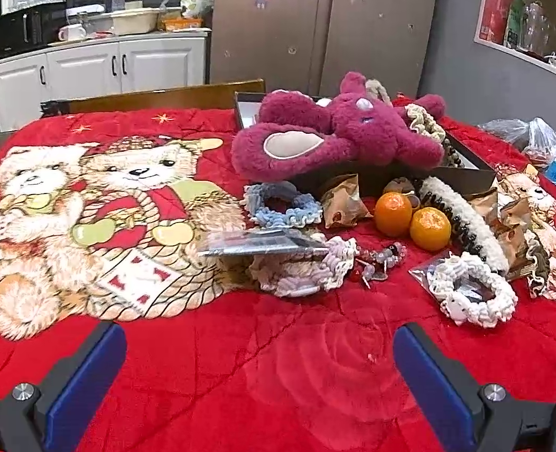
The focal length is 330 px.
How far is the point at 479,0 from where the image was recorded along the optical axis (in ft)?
2.751

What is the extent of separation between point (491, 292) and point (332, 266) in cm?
15.3

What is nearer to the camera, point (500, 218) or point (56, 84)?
point (500, 218)

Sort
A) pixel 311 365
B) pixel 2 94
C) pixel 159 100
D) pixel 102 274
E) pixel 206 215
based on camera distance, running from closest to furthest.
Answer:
1. pixel 311 365
2. pixel 102 274
3. pixel 206 215
4. pixel 159 100
5. pixel 2 94

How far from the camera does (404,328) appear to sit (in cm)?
10.4

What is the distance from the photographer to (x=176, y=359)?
16.6cm

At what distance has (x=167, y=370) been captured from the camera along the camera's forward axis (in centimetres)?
15.9

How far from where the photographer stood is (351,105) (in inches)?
11.69

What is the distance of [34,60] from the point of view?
1210 millimetres

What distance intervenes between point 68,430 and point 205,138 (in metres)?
0.378

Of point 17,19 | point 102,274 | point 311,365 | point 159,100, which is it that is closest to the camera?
point 311,365

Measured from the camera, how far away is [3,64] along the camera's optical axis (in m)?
1.153

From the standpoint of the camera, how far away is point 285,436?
0.456 feet

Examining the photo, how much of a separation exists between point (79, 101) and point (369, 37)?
3.596 ft

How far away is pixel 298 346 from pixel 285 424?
50 mm

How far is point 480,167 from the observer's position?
1.235 ft

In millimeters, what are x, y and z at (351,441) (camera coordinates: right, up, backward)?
(39, -111, -138)

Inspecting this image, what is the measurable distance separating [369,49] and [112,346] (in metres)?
1.361

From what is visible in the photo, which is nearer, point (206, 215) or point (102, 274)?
point (102, 274)

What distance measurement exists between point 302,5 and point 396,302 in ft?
3.886

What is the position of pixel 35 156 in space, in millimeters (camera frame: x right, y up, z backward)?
(-303, 89, -319)

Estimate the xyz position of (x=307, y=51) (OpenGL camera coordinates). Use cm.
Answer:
(12.4, 67.7, -113.2)

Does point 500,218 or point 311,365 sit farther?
point 500,218
